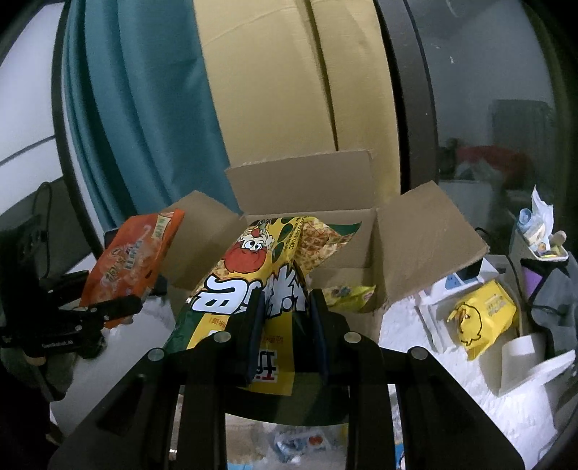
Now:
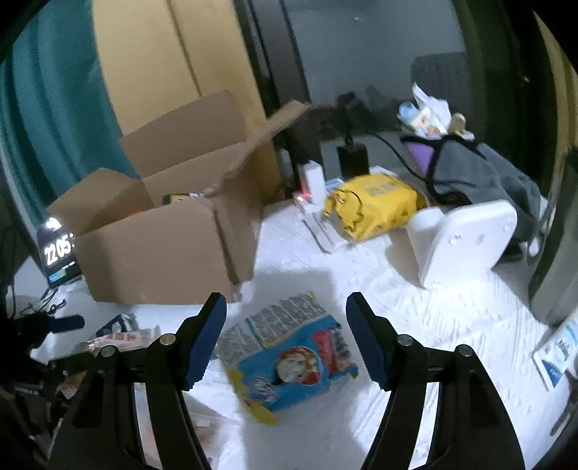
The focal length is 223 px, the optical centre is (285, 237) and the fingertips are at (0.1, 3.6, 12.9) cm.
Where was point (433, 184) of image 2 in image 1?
[531, 308]
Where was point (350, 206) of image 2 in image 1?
[473, 324]
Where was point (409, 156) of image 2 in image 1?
[522, 276]
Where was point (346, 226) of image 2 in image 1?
[464, 341]
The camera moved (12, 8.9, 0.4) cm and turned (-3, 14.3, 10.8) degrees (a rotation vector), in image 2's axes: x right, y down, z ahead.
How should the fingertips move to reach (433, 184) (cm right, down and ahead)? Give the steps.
Same point in image 1: (531, 308)
Lens distortion: too large to triangulate
Depth: about 22.0 cm
Right of the camera: about 17.7 cm
Down from the camera: about -6.3 cm
From the fingertips = (right, down, depth) - fingertips = (17.7, -6.3, 22.0) - (0.1, 3.6, 12.9) = (17.6, -9.9, 9.1) cm
Between the fingers? no
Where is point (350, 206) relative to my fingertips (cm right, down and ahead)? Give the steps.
Same point in image 1: (473, 324)
Lens distortion: too large to triangulate
Depth: about 23.7 cm
Right of the camera: about 7.2 cm
Down from the camera: about -3.3 cm
From the fingertips = (right, down, depth) - fingertips = (7.2, -3.3, 23.7) - (0.1, 3.6, 12.9) = (7.1, -6.9, 10.8) cm
Between the fingers? no
